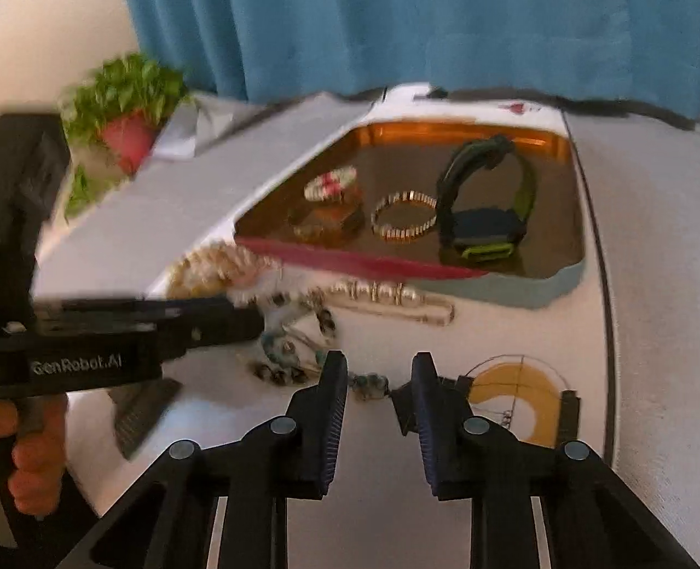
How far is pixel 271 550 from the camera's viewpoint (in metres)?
0.04

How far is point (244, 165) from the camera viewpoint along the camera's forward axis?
435 mm

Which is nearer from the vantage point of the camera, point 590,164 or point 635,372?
point 635,372

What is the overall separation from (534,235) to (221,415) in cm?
20.7

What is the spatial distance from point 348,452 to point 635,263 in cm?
19.0

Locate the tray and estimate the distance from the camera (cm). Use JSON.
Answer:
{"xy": [512, 285], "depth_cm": 14.7}

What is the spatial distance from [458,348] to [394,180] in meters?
0.19

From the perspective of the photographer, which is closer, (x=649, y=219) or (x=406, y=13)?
(x=649, y=219)

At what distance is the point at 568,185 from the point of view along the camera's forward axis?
0.747 ft

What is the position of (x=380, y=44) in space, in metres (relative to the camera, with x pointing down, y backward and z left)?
(-0.429, -0.493, -0.046)

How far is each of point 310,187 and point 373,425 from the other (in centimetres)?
22.6

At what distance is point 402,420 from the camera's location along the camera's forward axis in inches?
4.98

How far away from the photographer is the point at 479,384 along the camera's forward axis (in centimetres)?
12.9

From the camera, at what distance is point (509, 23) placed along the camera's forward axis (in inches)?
13.28

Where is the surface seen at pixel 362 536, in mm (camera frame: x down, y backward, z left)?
(89, -94, -2)

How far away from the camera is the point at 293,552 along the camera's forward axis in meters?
0.09

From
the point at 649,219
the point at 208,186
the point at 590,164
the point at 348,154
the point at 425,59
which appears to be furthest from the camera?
the point at 425,59

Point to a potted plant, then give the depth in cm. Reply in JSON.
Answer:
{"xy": [123, 120], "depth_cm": 53.4}

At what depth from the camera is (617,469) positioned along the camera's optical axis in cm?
8.1
